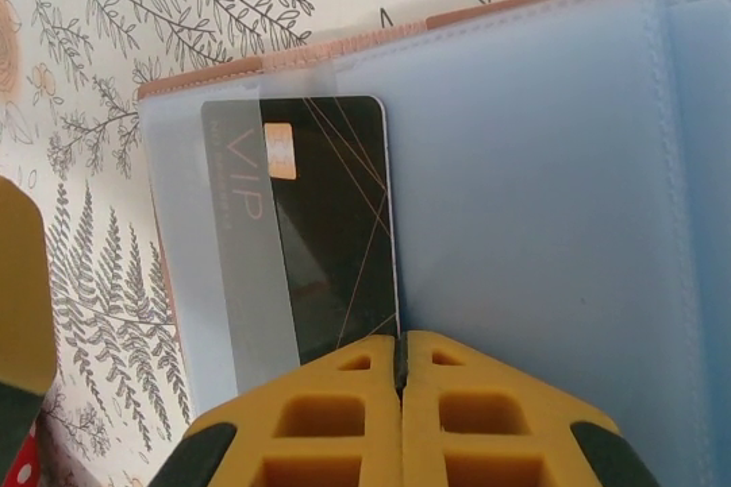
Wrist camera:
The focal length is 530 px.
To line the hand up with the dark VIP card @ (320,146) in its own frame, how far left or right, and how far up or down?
left 15 millimeters and up 31 millimeters

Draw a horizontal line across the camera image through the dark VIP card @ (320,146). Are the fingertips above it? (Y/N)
N

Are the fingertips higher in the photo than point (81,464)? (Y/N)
Y

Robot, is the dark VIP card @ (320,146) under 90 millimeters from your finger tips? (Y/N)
Y

